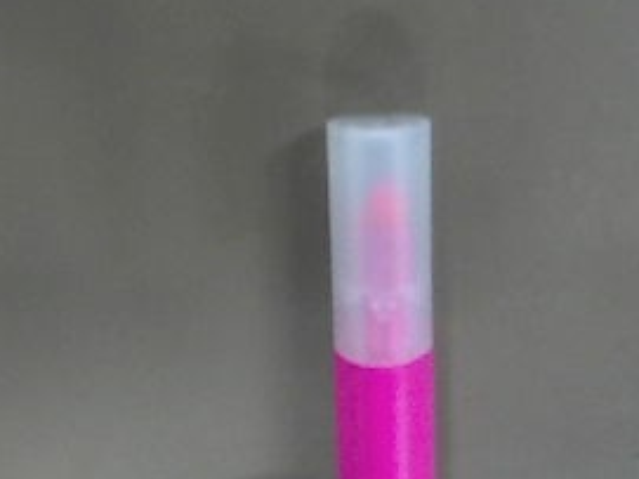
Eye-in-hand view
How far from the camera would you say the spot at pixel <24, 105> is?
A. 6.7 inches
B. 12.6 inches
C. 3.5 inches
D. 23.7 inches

A.

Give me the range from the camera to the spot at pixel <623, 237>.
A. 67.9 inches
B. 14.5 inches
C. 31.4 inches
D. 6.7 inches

D.

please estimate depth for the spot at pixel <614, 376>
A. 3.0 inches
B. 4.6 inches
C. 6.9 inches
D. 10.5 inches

C.

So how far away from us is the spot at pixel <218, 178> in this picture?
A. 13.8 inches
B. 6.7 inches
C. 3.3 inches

B.

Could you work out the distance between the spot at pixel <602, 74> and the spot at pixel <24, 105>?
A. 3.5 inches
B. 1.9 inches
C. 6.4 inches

A.

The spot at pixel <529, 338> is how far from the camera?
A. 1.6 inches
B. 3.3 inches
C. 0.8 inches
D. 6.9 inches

D.

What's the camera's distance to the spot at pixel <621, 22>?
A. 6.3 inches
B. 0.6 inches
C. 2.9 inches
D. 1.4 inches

A.

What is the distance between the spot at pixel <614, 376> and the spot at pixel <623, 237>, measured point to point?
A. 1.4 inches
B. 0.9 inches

B.

